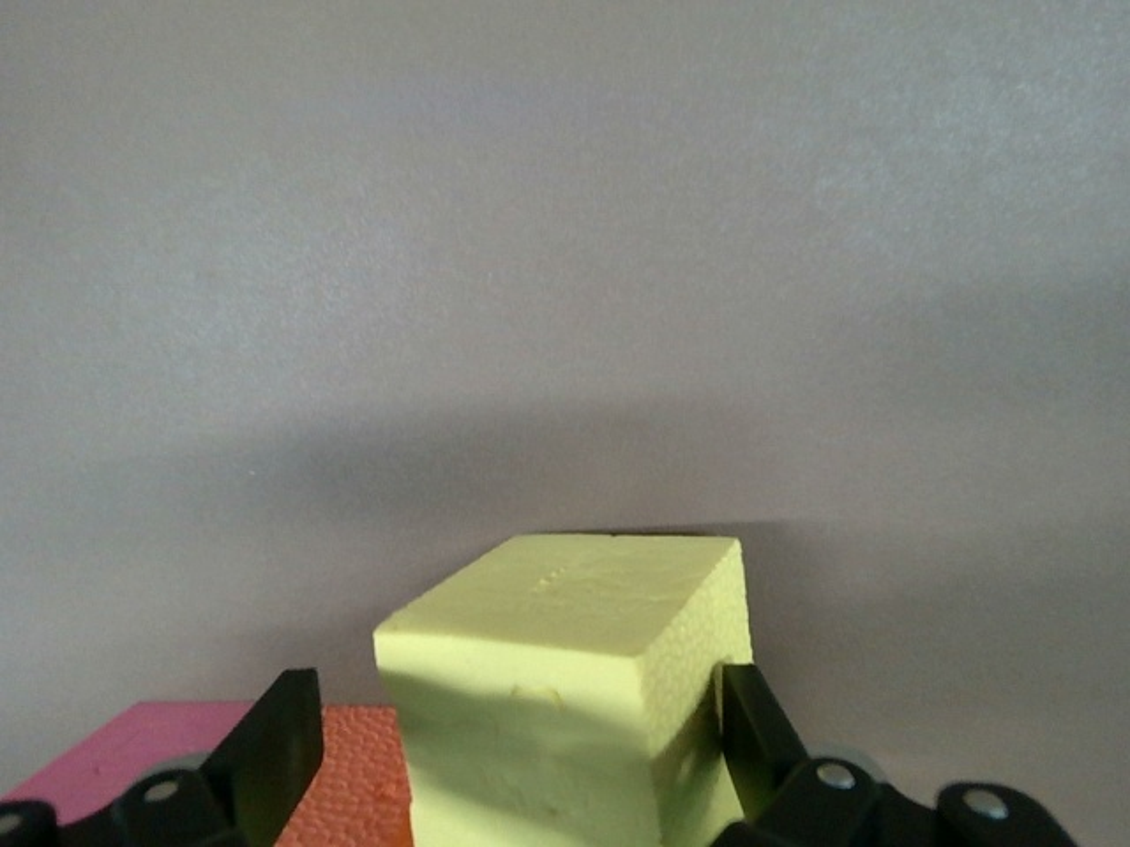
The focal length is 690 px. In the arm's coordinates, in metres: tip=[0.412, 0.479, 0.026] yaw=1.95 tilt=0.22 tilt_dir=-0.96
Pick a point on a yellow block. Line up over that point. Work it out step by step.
Yellow block: at (574, 680)
Going straight down, the gripper lands at: (524, 674)
Gap right in the picture ≈ 0.020 m
Gap up in the picture ≈ 0.020 m
Picture right, in the arm's axes = (cos(yaw), sin(yaw)) = (cos(1.95), sin(1.95)) = (-0.370, 0.929)
Picture up, in the arm's axes = (-sin(yaw), cos(yaw)) = (-0.929, -0.370)
Move = gap right × picture right + gap up × picture up = 0.020 × (-0.370, 0.929) + 0.020 × (-0.929, -0.370) = (-0.026, 0.011) m
New position = tip + move = (0.412, 0.479) + (-0.026, 0.011) = (0.386, 0.490) m
Length of the move = √((-0.026)² + 0.011²) = 0.028 m
Lined up already (within 0.02 m)? 0.028 ≥ 0.02, so no
